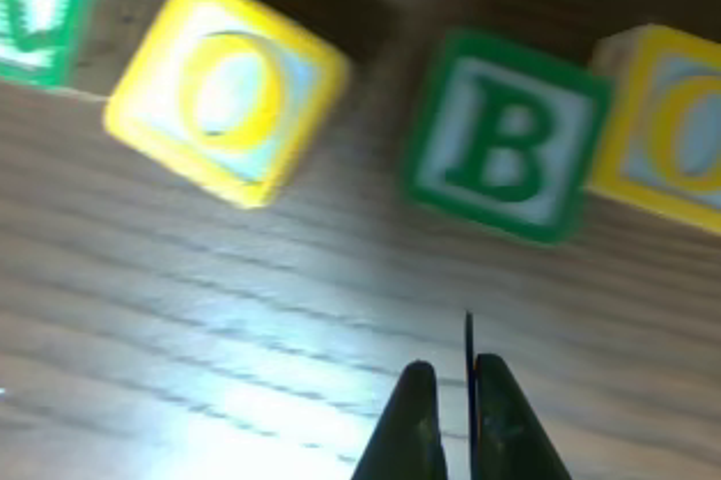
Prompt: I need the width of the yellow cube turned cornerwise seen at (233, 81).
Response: 3 centimetres

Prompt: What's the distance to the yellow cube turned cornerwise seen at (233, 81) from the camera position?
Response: 12 centimetres

